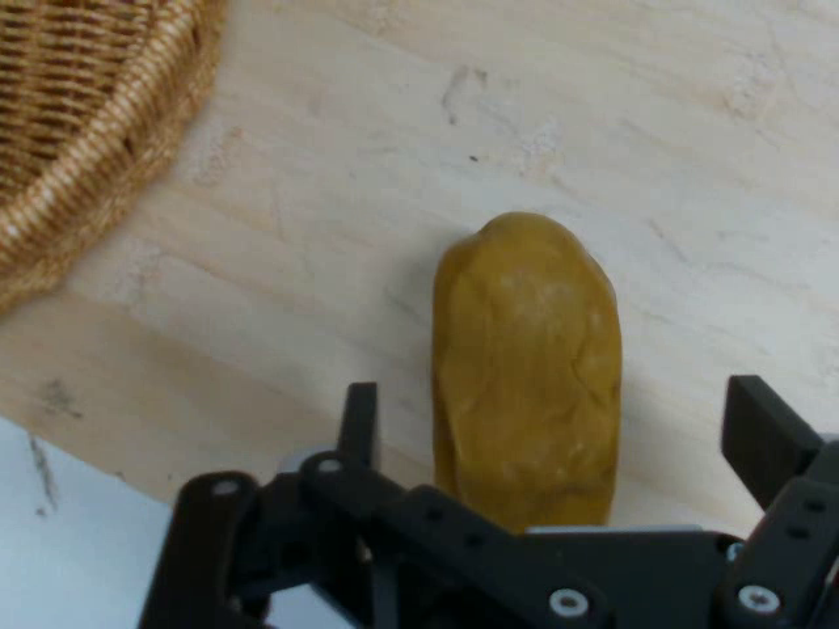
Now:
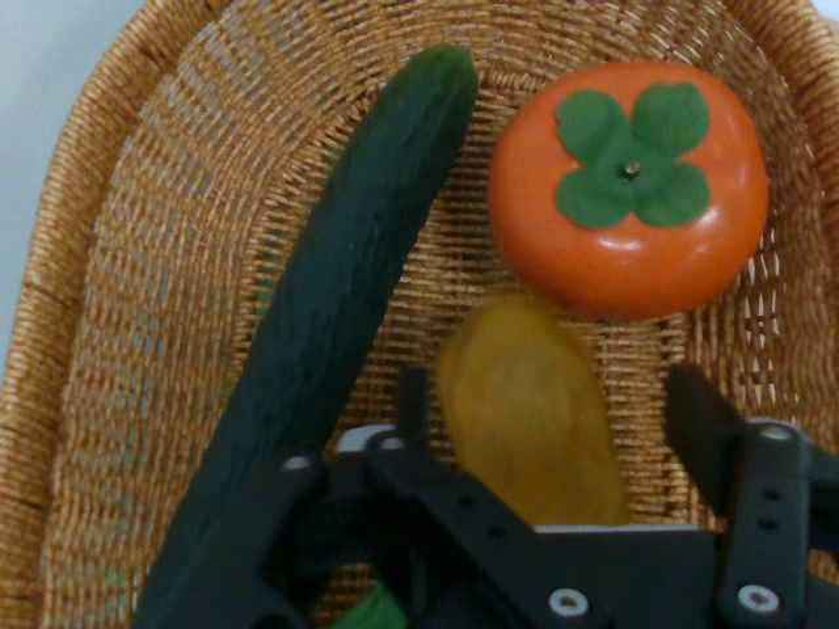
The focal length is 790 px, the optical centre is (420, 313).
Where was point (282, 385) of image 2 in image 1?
out of view
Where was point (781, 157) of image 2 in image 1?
out of view
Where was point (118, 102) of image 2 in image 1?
out of view
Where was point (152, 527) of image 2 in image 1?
out of view
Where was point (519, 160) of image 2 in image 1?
out of view
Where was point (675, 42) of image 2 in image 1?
out of view
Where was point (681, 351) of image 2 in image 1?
out of view
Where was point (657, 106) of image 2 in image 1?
out of view
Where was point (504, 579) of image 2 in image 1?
on the gripper
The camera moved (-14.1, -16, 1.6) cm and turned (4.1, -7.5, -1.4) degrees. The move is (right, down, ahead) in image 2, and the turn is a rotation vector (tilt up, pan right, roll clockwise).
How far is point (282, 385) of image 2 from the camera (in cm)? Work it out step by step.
Same point in image 1: out of view, so can't triangulate
Depth by eye ≈ 25.7 cm
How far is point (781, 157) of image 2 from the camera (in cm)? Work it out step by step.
Same point in image 1: out of view, so can't triangulate
Depth by eye ≈ 26.3 cm
